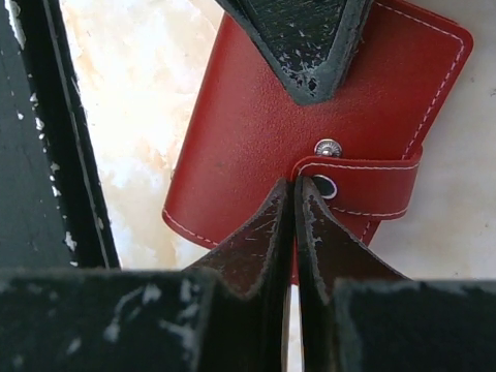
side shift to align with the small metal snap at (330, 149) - Right 1 centimetre
